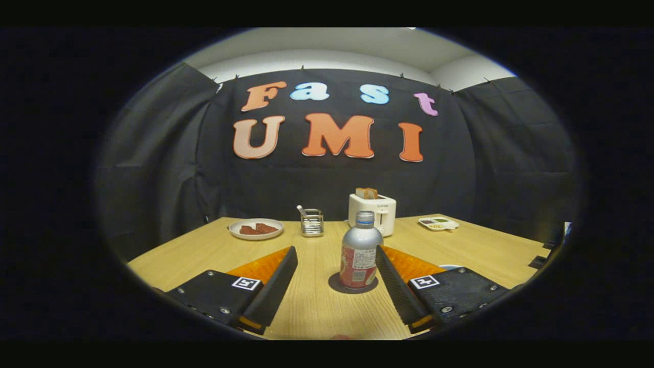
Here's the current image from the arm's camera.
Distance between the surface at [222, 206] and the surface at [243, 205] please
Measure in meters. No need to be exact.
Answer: About 0.16 meters
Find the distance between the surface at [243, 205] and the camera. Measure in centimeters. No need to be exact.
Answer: About 83 centimeters
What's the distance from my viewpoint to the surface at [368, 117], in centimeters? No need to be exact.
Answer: About 78 centimeters
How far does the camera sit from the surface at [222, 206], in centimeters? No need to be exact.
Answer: About 84 centimeters
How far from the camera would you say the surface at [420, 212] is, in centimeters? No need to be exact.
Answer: About 86 centimeters
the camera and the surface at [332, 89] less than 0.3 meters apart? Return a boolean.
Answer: False
